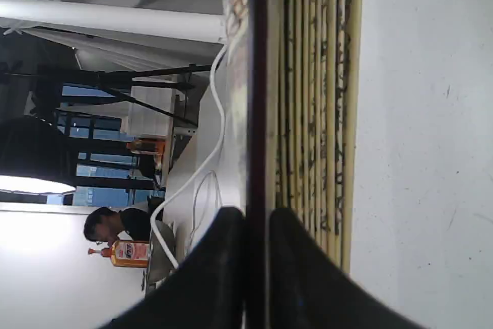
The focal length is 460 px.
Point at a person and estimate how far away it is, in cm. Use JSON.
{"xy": [102, 224], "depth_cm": 304.3}
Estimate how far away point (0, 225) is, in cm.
348.9
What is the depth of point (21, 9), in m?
0.461
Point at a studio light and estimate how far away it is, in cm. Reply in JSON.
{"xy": [16, 183], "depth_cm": 346.0}
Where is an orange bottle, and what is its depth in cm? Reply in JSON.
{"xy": [129, 253], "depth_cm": 177.9}
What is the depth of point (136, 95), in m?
2.637
